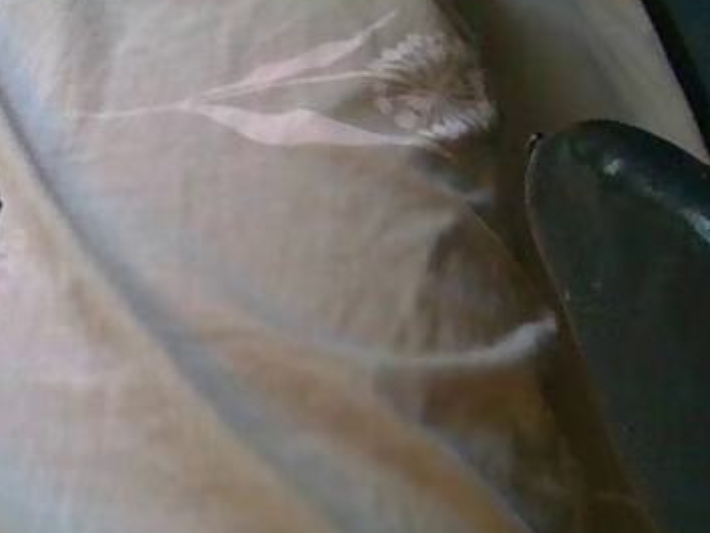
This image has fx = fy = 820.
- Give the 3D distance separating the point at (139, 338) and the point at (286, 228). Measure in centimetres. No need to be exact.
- 7 cm
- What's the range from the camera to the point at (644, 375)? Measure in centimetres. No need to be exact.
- 8 cm
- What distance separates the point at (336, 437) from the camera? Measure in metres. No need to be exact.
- 0.24 m
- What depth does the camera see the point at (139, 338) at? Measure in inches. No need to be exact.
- 11 in
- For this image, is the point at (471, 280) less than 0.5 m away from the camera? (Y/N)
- Y
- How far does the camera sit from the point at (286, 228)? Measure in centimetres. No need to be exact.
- 29 cm
